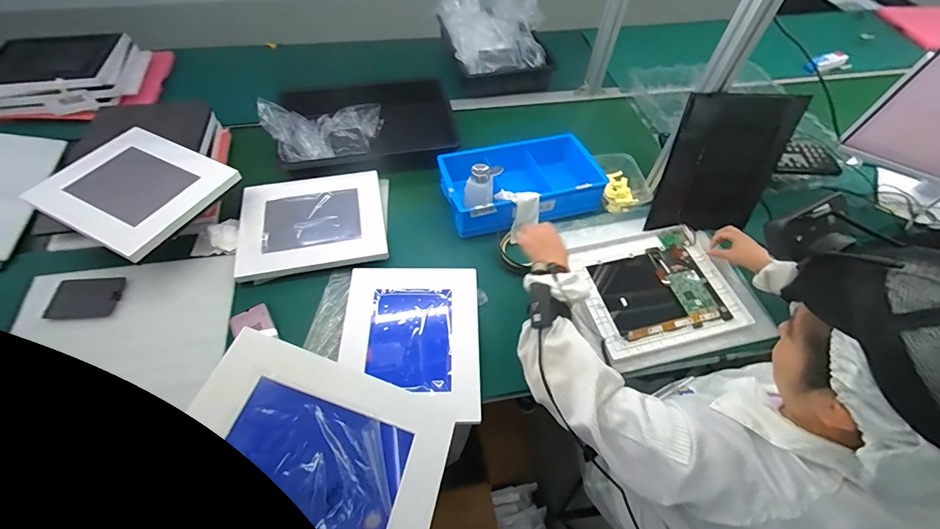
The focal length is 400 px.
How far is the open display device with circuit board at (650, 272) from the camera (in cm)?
82.2
